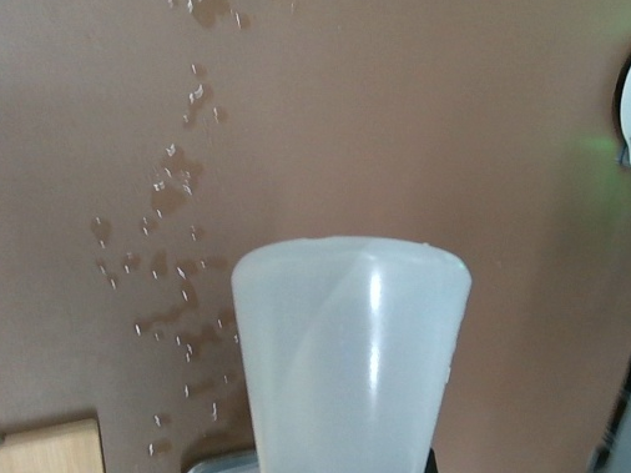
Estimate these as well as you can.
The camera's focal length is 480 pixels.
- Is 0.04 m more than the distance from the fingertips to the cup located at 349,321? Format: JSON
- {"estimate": false}
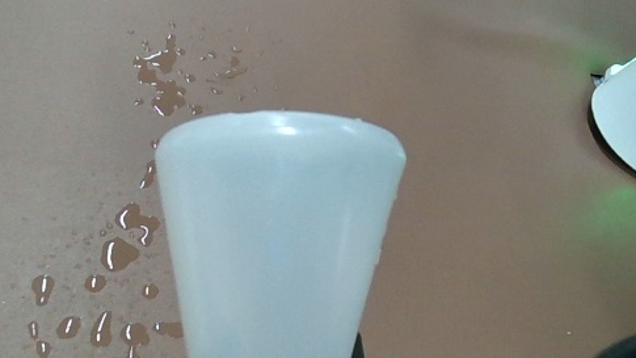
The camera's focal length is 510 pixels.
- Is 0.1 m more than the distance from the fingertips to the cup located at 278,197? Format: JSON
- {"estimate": true}
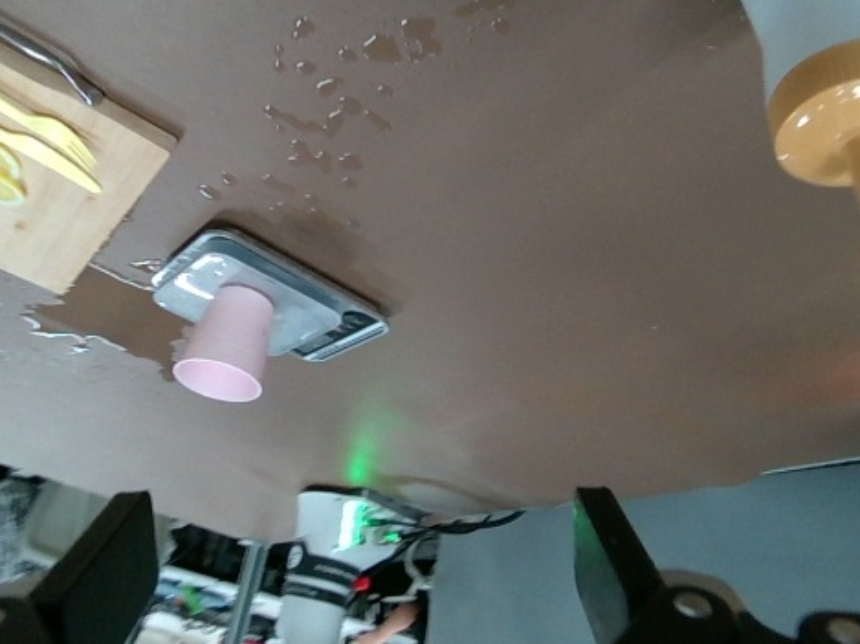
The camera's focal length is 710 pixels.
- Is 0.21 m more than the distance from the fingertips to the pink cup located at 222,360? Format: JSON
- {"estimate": false}
